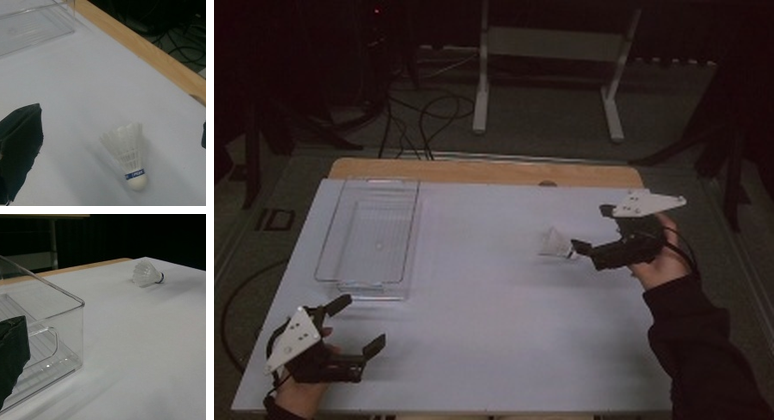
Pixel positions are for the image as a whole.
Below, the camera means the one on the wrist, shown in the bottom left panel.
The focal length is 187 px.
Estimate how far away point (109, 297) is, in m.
0.38
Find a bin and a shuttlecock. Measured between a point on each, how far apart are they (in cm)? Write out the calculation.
Bin: pixel (7, 308), depth ≈ 31.8 cm
Shuttlecock: pixel (146, 274), depth ≈ 44.5 cm
Offset in the image plane ≈ 28.1 cm
Depth offset = 44.5 - 31.8 = 12.7 cm
Total distance = √(offset in the image plane² + depth offset²) = √(28.1² + 12.7²) = 30.8 cm
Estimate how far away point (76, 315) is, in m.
0.17
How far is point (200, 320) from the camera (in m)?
0.32
